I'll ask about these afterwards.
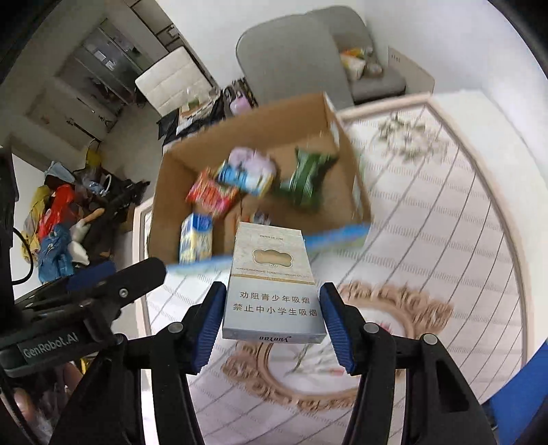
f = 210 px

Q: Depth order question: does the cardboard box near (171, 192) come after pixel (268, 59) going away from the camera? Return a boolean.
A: false
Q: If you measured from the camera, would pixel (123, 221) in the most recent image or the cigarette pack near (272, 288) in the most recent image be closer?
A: the cigarette pack near (272, 288) in the most recent image
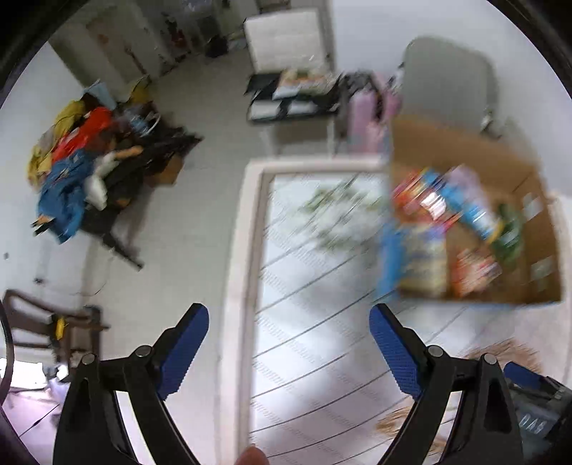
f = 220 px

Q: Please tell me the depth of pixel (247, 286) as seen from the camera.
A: around 32.9 cm
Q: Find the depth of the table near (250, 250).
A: around 34.9 cm
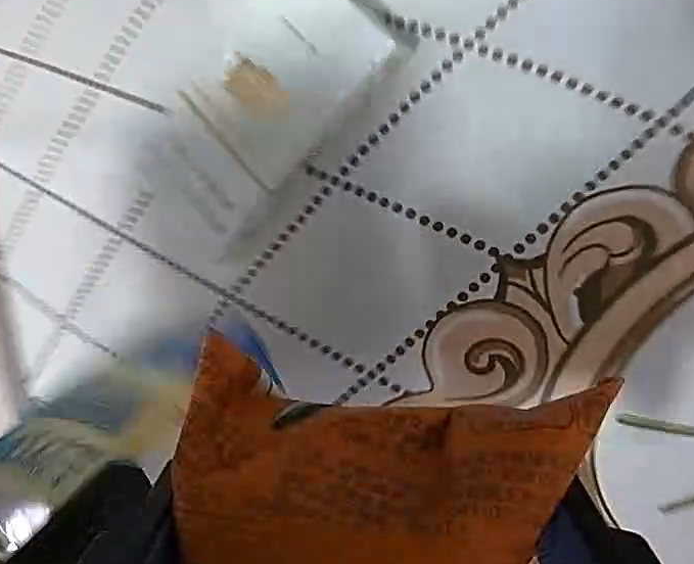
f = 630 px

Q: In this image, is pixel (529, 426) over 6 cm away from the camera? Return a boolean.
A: true
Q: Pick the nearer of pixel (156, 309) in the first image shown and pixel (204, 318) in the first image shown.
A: pixel (204, 318) in the first image shown
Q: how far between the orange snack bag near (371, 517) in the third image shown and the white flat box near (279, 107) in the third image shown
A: around 16.5 cm
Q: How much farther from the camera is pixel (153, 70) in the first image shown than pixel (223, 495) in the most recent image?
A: 76.2 cm
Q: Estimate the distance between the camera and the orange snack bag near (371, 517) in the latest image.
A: around 9.0 cm
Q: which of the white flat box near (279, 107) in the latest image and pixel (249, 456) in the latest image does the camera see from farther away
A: the white flat box near (279, 107) in the latest image
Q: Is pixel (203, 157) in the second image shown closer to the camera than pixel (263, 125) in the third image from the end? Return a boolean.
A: false
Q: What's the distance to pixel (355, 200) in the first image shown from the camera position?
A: around 30.0 cm
